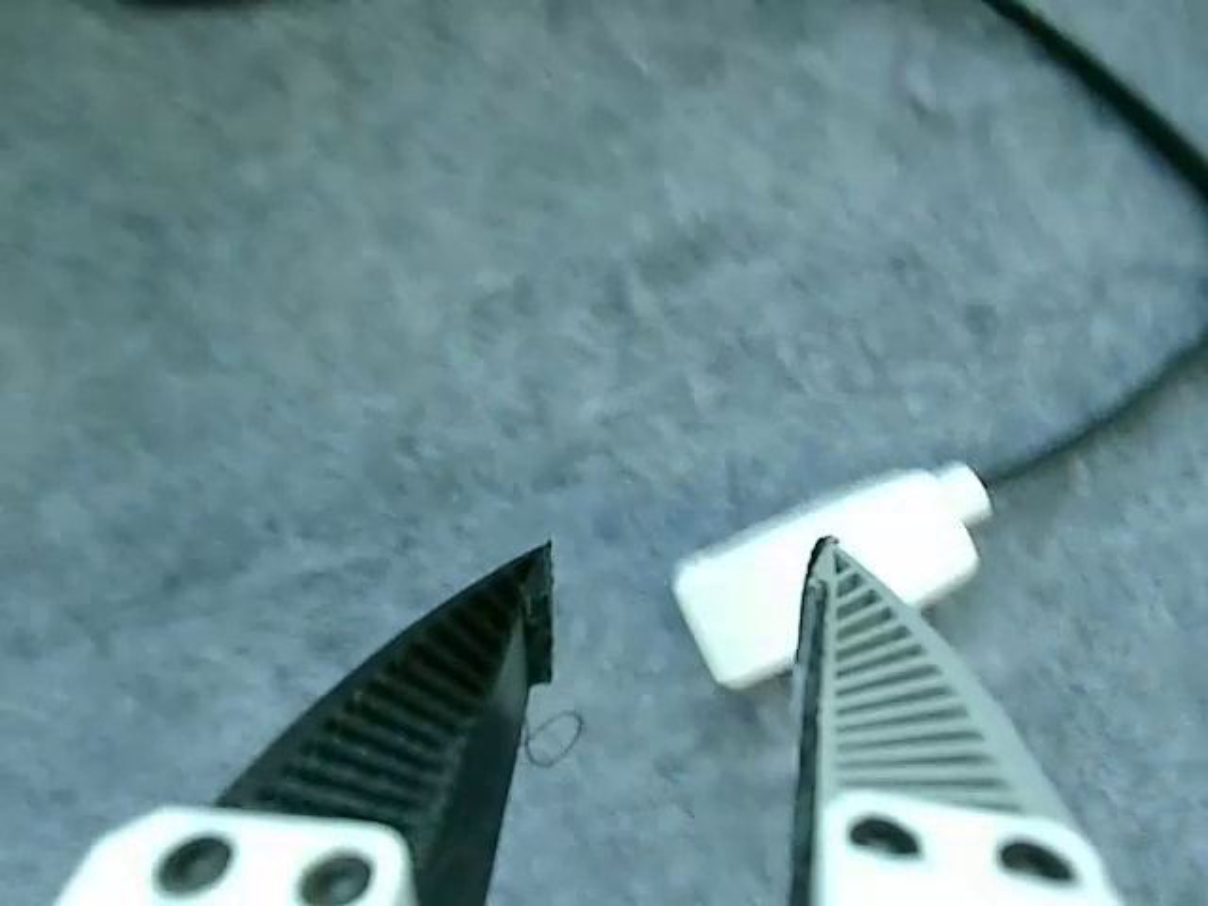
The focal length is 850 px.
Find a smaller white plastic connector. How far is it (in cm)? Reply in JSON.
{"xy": [903, 523], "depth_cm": 14.8}
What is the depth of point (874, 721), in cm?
9.0
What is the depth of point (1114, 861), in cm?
15.4
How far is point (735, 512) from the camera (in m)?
0.171
